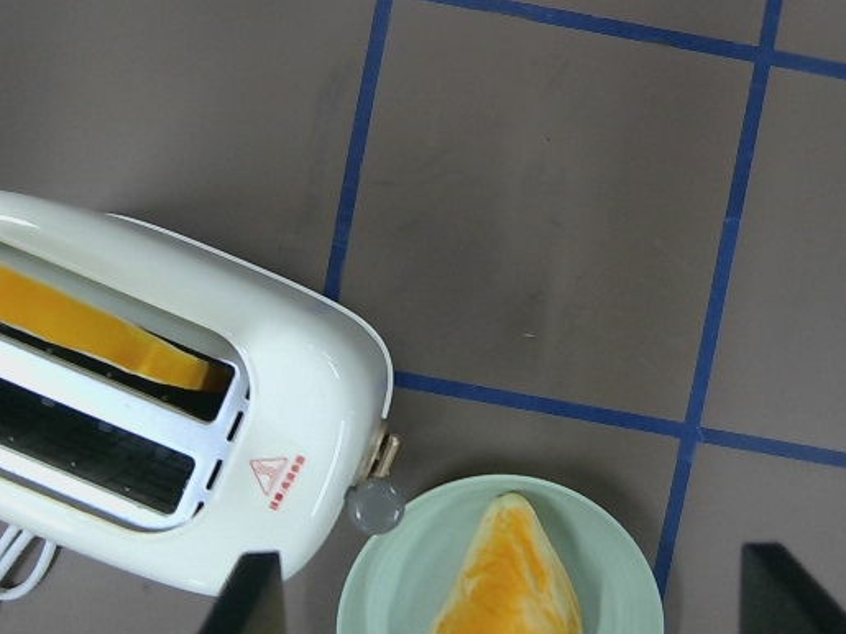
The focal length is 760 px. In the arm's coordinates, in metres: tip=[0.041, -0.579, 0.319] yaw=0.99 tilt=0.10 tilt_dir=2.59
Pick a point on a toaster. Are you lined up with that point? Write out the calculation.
Toaster: at (156, 478)
Spot straight below the gripper: (473, 386)
Error right in the image ≈ -0.143 m
Error up in the image ≈ -0.022 m
Image right, in the arm's axes = (cos(yaw), sin(yaw)) = (cos(0.99), sin(0.99)) = (0.549, 0.836)
Image up, in the arm's axes = (-sin(yaw), cos(yaw)) = (-0.836, 0.549)
Move = error right * image right + error up * image up = -0.143 * (0.549, 0.836) + (-0.022) * (-0.836, 0.549) = (-0.060, -0.132) m
Goal = tip + move = (0.041, -0.579) + (-0.060, -0.132) = (-0.019, -0.711) m
Distance to move = sqrt((-0.060)^2 + (-0.132)^2) = 0.145 m
Lined up (within 0.02 m)? 0.145 >= 0.02, so no
